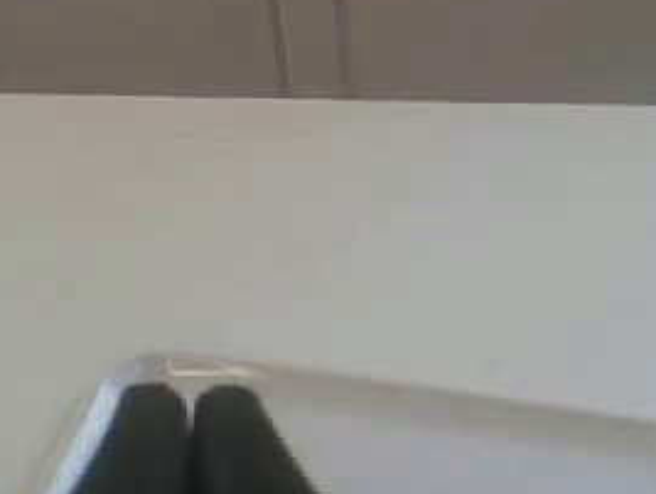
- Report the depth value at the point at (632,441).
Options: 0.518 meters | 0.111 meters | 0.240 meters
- 0.518 meters
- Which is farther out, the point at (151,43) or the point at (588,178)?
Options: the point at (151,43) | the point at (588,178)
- the point at (151,43)
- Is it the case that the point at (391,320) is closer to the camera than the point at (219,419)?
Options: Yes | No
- No
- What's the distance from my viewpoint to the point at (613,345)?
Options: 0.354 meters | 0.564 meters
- 0.564 meters
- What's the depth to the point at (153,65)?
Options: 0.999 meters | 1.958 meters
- 0.999 meters
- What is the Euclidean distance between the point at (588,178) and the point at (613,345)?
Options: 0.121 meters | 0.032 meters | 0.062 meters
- 0.121 meters
